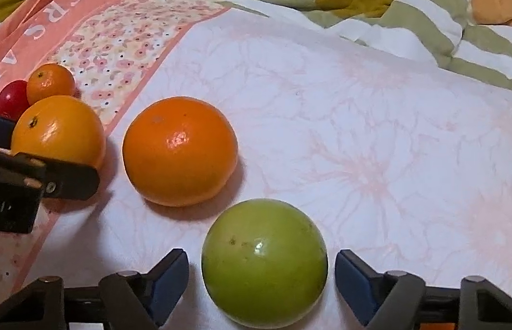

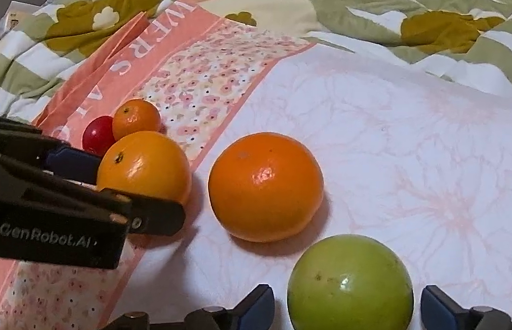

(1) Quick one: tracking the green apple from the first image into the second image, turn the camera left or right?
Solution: right
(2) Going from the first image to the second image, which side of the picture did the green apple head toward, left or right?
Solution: right
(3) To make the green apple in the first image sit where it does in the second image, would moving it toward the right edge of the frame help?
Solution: yes
